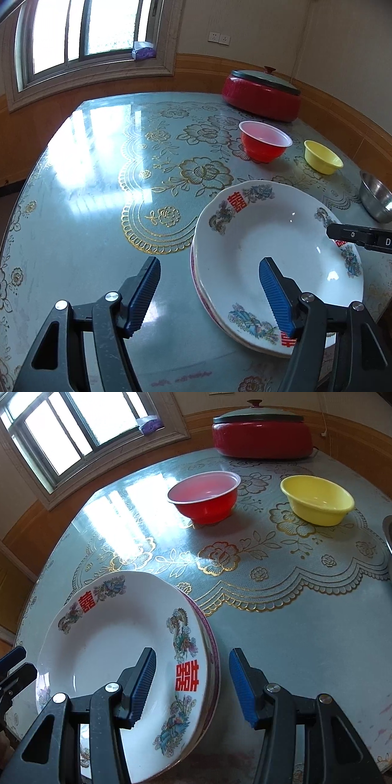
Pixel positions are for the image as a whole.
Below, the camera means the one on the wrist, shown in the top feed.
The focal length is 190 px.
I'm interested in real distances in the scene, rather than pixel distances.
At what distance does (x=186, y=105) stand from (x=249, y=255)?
1.870 ft

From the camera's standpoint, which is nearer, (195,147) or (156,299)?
(156,299)

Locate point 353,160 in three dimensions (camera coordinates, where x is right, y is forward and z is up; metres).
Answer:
(1.178, 1.003, 0.303)

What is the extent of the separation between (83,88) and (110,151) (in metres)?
1.171

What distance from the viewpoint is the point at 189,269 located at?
0.189 meters

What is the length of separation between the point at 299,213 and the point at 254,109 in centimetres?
50.9

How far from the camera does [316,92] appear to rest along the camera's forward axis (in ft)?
3.888

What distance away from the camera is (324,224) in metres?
0.195

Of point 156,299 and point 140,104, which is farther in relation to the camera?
point 140,104

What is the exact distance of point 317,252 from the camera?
0.186m

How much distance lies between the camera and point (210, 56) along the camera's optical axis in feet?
3.683

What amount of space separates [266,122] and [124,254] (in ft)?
1.963

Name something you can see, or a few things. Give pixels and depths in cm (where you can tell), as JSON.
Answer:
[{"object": "dark lid", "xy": [266, 79], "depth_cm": 52.6}, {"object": "steel bowl", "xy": [378, 199]}, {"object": "patterned table", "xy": [90, 211], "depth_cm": 22.8}, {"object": "red bowl", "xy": [265, 145], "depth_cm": 31.8}, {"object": "yellow bowl", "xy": [323, 157]}]

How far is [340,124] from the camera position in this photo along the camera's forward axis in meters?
1.052

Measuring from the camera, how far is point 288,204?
21.5 cm

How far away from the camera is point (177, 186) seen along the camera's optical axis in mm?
283

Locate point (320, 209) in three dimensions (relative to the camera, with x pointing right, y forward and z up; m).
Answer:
(0.165, 0.206, -0.016)

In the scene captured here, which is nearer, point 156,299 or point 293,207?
point 156,299
